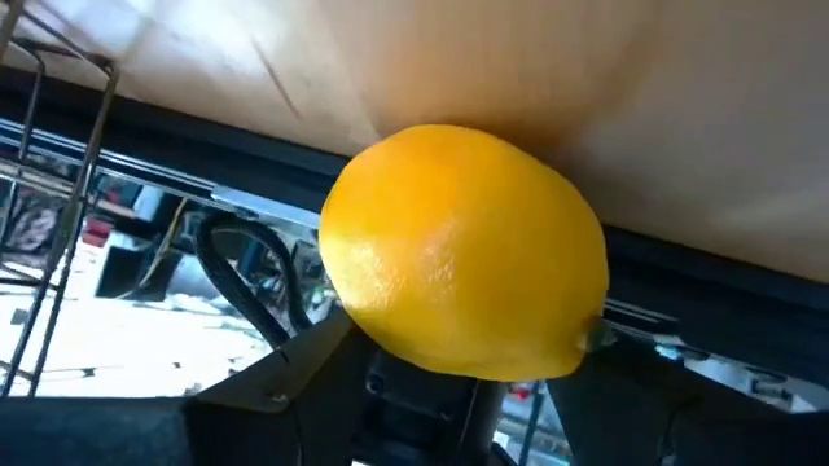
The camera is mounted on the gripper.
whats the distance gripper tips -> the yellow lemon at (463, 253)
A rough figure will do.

The gap is 38 millimetres.

